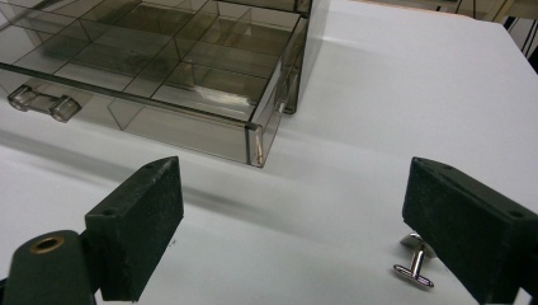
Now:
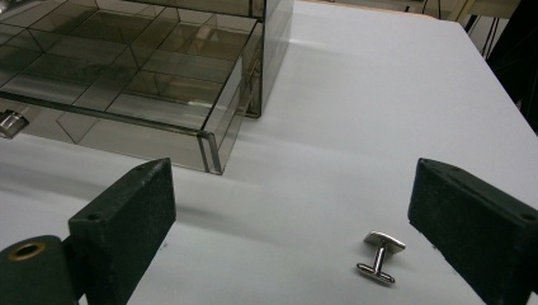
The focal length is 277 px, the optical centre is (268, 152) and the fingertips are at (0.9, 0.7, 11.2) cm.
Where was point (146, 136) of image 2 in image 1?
[190, 126]
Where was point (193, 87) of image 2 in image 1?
[233, 80]
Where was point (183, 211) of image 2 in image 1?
[221, 202]
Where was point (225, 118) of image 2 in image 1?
[264, 114]
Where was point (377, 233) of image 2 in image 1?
[417, 235]
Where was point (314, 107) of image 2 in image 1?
[348, 106]
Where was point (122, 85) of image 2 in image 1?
[165, 76]
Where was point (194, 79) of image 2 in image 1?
[236, 73]
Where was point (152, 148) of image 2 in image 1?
[195, 137]
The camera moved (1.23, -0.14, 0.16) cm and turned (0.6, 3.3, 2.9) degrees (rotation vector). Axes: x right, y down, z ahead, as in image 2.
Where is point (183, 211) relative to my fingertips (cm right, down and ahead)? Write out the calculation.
Same point in image 1: (221, 202)
Lens distortion: small
Corrected for the turn = (221, 202) rotated by (-0.6, -3.3, -2.9) degrees = (207, 208)
Disparity in x = 207 - 183 = 24 px
Pixels from centre = 207 - 268 = -61 px
Depth = (focal length * move right - pixels from centre * move ahead) / disparity = (277 * 1.23 - (-61) * 0.16) / 24 = (340.71 - (-9.76)) / 24 = 350.47 / 24 = 14.6 cm
Right of the camera = (x - centre x) * depth / focal length = (183 - 268) * 14.6 / 277 = -4.5 cm
Down from the camera = (y - centre y) * depth / focal length = (211 - 152) * 14.6 / 277 = 3.1 cm
Offset = (right, down, depth) - fingertips = (-4.5, 3.1, 14.6) - (0.9, 0.7, 11.2) = (-5.4, 2.4, 3.4) cm
Between the fingers? no
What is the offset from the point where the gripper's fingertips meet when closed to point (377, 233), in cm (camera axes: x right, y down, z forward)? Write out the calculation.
Same point in image 1: (417, 235)
Lens distortion: small
Corrected for the turn = (417, 235) rotated by (-0.6, -3.3, -2.9) degrees = (401, 229)
Disparity in x = 401 - 377 = 24 px
Pixels from centre = 401 - 268 = 133 px
Depth = (focal length * move right - pixels from centre * move ahead) / disparity = (277 * 1.23 - 133 * 0.16) / 24 = (340.71 - 21.28) / 24 = 319.43 / 24 = 13.3 cm
Right of the camera = (x - centre x) * depth / focal length = (377 - 268) * 13.3 / 277 = 5.2 cm
Down from the camera = (y - centre y) * depth / focal length = (233 - 152) * 13.3 / 277 = 3.9 cm
Offset = (right, down, depth) - fingertips = (5.2, 3.9, 13.3) - (0.9, 0.7, 11.2) = (4.3, 3.2, 2.1) cm
Between the fingers? no
